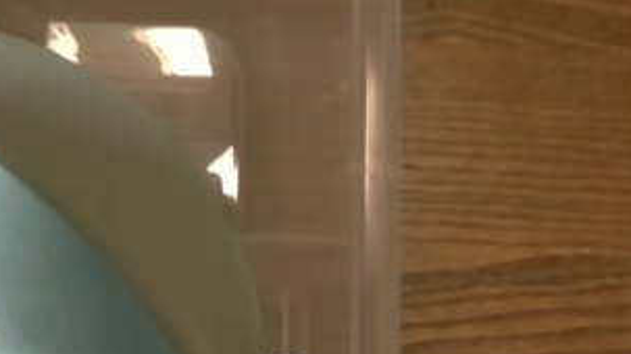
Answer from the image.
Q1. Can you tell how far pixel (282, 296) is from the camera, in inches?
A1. Roughly 9.6 in.

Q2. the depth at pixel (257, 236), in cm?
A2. Depth: 24.3 cm.

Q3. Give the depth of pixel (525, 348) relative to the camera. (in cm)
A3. 26.1 cm from the camera.

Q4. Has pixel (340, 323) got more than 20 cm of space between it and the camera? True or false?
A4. true

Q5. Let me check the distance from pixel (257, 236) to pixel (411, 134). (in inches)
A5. Around 2.7 in, point to point.

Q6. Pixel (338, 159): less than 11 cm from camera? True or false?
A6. false

